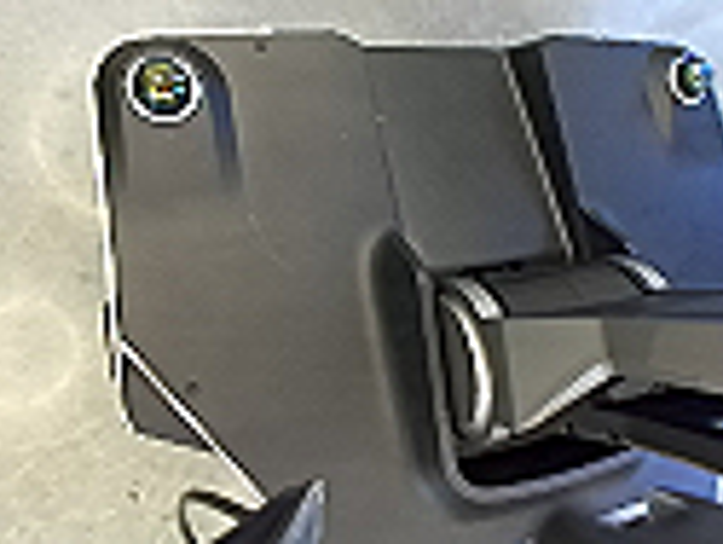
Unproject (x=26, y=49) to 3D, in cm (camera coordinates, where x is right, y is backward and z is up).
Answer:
(-40.9, -66.8, 27.3)

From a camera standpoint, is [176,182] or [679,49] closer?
[176,182]

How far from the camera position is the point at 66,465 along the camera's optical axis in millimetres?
672

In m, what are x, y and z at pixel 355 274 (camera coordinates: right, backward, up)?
(-0.004, -0.426, -0.002)

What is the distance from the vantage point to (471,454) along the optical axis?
440 mm

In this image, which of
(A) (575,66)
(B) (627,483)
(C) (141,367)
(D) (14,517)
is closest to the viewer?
(C) (141,367)

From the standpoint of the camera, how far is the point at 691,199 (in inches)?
21.41

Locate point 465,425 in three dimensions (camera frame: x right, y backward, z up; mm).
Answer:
(78, -386, -114)

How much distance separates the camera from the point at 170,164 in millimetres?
411

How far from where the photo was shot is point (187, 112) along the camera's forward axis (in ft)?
1.361

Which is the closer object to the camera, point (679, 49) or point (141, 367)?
point (141, 367)

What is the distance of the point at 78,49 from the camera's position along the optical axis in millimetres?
684

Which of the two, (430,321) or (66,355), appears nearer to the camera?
(430,321)

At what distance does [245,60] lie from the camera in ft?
1.446

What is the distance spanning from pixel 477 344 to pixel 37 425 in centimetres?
58.2

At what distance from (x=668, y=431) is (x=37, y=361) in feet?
2.257

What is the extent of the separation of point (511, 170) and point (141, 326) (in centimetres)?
36.9

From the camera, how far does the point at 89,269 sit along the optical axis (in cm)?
68.4

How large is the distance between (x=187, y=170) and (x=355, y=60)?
0.580 feet

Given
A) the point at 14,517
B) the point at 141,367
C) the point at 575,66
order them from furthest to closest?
the point at 14,517 → the point at 575,66 → the point at 141,367

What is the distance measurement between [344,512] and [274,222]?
228mm

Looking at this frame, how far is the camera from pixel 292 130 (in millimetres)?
441

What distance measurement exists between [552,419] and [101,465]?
589mm
